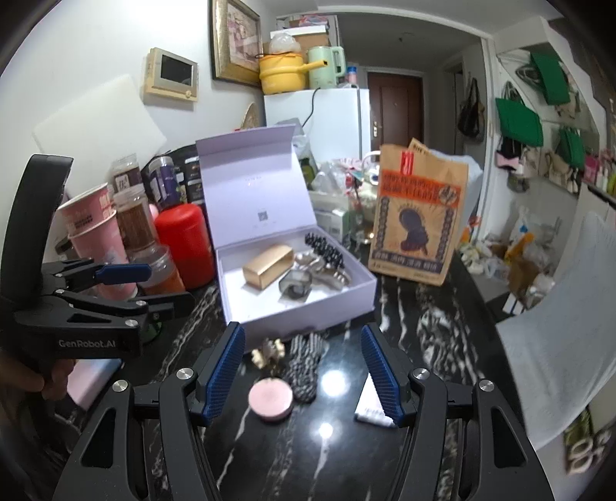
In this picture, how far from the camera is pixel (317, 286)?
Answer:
42.5 centimeters
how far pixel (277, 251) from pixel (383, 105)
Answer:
380.1 centimeters
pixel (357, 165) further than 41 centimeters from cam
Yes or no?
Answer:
yes
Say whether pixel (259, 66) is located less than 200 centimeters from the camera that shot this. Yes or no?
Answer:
yes
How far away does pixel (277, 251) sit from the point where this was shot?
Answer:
46.2 centimeters
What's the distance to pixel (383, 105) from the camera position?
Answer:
300.8 centimeters
